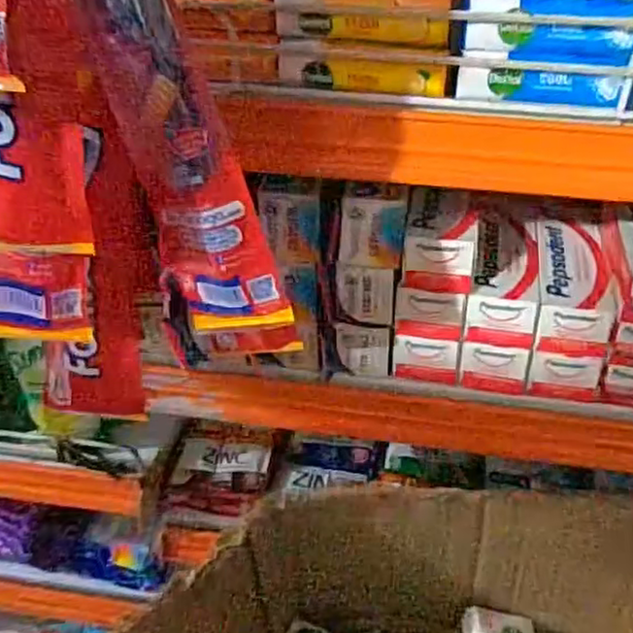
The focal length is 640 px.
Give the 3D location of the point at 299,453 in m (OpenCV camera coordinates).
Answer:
(-0.011, 0.127, 0.626)

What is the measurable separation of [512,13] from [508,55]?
0.74 inches

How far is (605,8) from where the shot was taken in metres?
0.275

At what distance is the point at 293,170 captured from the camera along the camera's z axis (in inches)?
12.22

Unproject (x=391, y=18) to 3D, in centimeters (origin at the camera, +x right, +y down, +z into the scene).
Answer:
(3.7, -14.3, 29.5)

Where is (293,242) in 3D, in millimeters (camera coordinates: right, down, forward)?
(-11, -46, 386)

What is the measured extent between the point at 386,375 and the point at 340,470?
0.658 ft

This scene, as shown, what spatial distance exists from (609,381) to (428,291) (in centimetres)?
13.2

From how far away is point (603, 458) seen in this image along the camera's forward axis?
1.492ft

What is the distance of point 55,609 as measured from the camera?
858 millimetres

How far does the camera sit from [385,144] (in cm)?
31.7

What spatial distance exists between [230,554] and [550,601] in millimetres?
269

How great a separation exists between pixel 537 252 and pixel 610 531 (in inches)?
9.83

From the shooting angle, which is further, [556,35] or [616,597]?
[616,597]

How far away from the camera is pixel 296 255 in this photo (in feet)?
1.284

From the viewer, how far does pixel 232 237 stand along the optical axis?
0.854ft

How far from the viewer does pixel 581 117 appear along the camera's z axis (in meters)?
0.299

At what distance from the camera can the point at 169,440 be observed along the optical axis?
0.593m

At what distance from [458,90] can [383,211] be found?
0.279ft
